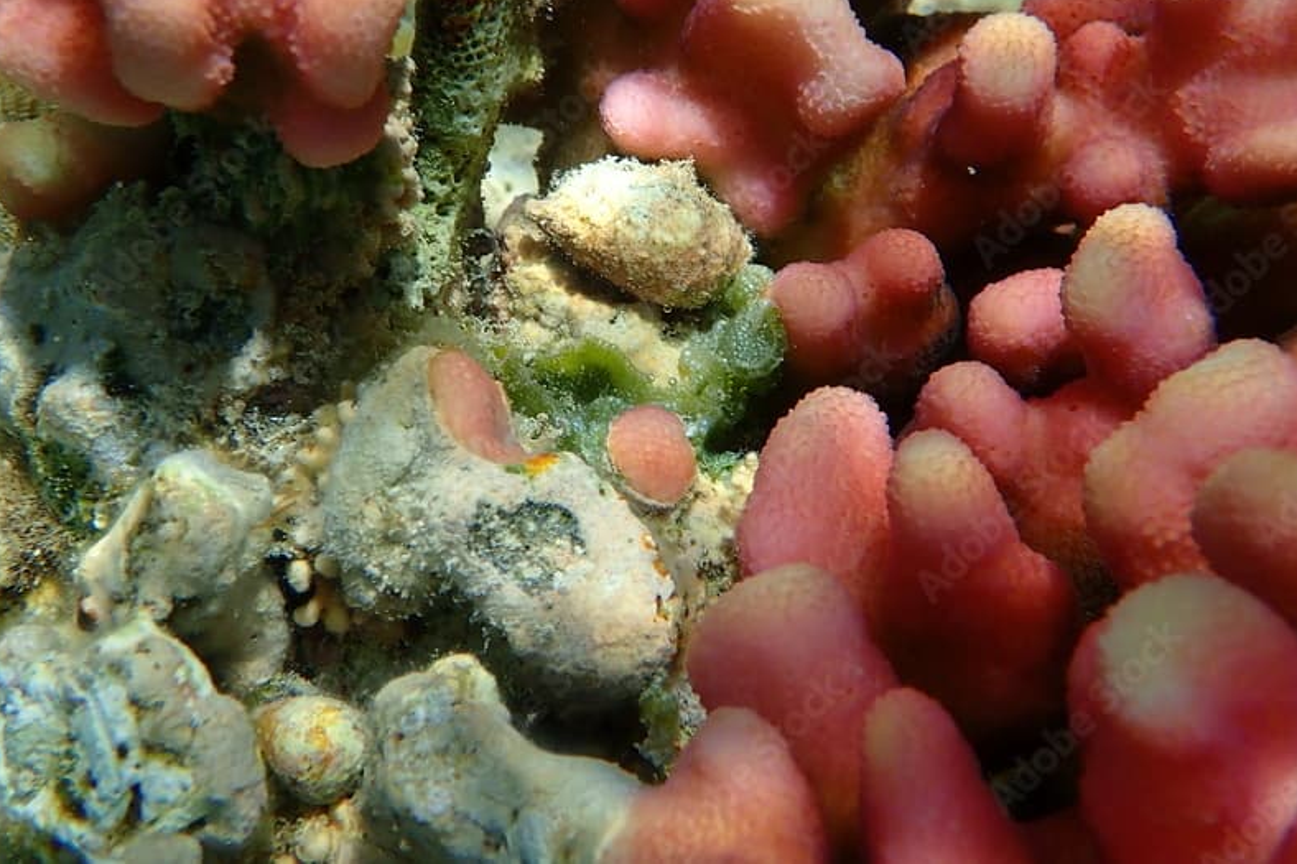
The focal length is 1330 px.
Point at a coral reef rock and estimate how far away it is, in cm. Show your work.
Location: (496, 542)
Edge pixels: (341, 440), (667, 660)
Size in the image = sqrt((667 - 341)^2 + (660 - 440)^2) = 393 px
True size ≈ 6.9 cm
Depth = focal length * true size / size in the image = 1330 * 6.9 / 393 = 23.4 cm
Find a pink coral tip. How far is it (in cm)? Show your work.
Location: (473, 407)
Edge pixels: (436, 354), (511, 463)
Size in the image = sqrt((511 - 436)^2 + (463 - 354)^2) = 132 px
True size ≈ 2.4 cm
Depth = focal length * true size / size in the image = 1330 * 2.4 / 132 = 24.2 cm
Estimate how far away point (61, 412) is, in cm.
23.7
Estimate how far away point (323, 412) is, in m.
0.249
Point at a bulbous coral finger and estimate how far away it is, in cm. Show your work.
Location: (971, 594)
Edge pixels: (915, 433), (1018, 726)
Size in the image = sqrt((1018 - 915)^2 + (726 - 433)^2) = 311 px
True size ≈ 5.1 cm
Depth = focal length * true size / size in the image = 1330 * 5.1 / 311 = 21.8 cm
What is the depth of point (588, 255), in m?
0.277
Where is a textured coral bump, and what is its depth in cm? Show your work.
Location: (797, 673)
Edge pixels: (748, 578), (853, 845)
Size in the image = sqrt((853 - 748)^2 + (845 - 578)^2) = 287 px
True size ≈ 4.5 cm
Depth = focal length * true size / size in the image = 1330 * 4.5 / 287 = 20.9 cm
